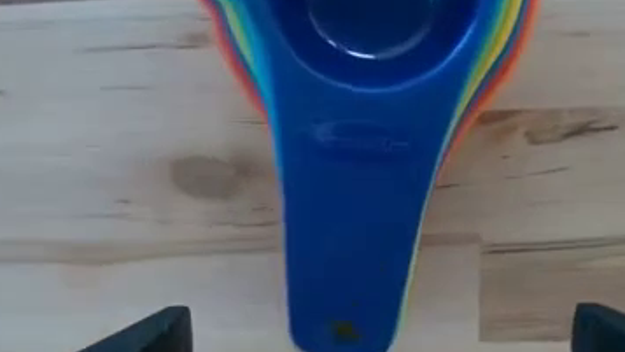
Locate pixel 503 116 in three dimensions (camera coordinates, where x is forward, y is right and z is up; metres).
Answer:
(0.202, 0.068, 0.021)

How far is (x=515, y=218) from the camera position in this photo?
0.206 meters

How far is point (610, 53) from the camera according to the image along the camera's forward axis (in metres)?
0.195

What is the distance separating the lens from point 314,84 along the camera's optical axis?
137 mm

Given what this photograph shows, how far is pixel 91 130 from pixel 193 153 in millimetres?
40

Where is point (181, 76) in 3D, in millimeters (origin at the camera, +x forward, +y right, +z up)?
(214, -48, 36)

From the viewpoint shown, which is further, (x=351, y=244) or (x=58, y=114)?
(x=58, y=114)

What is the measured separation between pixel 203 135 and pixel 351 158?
92 millimetres

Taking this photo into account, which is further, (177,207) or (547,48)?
(177,207)

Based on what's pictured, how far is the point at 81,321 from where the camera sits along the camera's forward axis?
23.3 centimetres

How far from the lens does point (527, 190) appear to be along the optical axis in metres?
0.205

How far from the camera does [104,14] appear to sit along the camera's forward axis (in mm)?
214

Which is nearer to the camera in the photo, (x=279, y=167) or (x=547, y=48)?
(x=279, y=167)

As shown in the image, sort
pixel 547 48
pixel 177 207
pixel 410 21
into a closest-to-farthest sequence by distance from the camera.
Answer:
pixel 410 21, pixel 547 48, pixel 177 207

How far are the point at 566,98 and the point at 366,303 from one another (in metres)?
0.109

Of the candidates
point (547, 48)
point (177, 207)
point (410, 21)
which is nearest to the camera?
point (410, 21)

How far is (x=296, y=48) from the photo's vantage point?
0.139 meters

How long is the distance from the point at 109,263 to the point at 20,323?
0.050 meters

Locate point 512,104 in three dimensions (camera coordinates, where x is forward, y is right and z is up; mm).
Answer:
(201, 71, 25)

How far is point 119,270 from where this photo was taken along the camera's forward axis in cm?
22.8

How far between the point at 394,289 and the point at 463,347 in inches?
3.44

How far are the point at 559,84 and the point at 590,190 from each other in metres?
0.040

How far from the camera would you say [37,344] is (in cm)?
23.7
